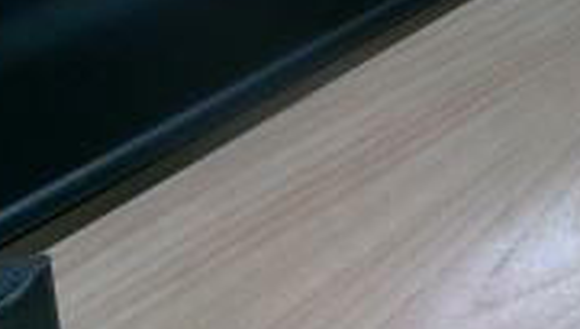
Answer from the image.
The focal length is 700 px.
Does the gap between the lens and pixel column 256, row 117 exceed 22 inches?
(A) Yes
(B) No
B
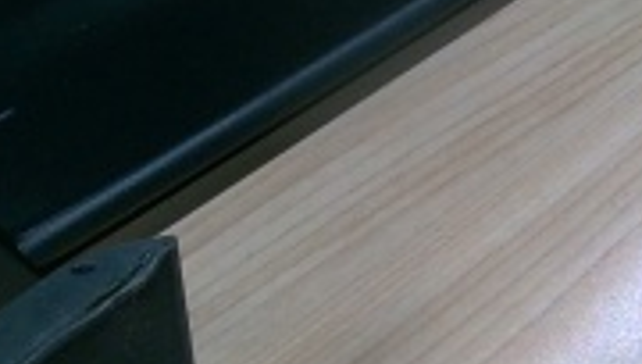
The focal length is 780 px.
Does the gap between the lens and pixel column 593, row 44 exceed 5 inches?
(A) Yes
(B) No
A
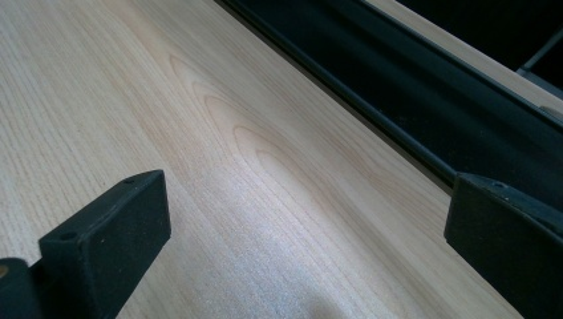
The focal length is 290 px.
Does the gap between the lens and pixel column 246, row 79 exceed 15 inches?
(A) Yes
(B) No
B
